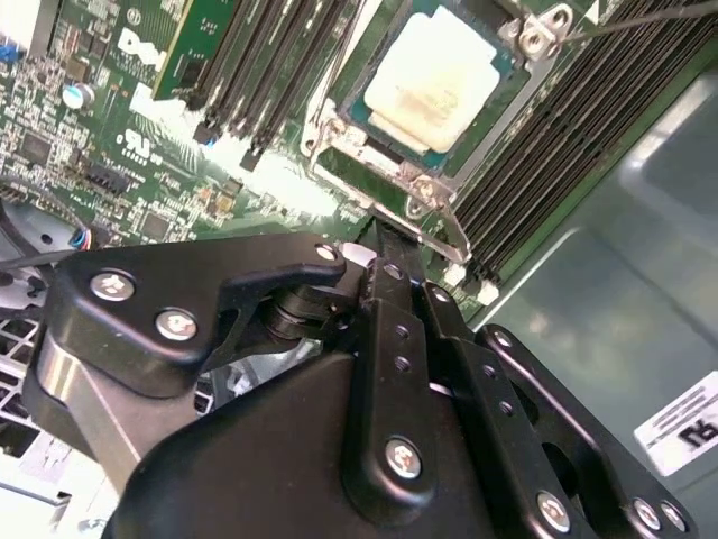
[request] Tell me the distance from the viewpoint to the cpu cover @ (349, 139). Use cm.
[reply] 18.7 cm
[request] Tell me the distance from the viewpoint to the spot at pixel (39, 174). Use cm.
[reply] 19.9 cm
[request] Tell me the distance from the viewpoint to the spot at pixel (610, 517). Use cm.
[reply] 8.0 cm
[request] Tell me the distance from the viewpoint to the spot at pixel (163, 367). Use cm.
[reply] 6.4 cm
[request] Tell me the distance from the viewpoint to the spot at pixel (415, 484). Use cm.
[reply] 6.0 cm
[request] Tell me the distance from the viewpoint to the spot at pixel (314, 73). Use cm.
[reply] 17.7 cm
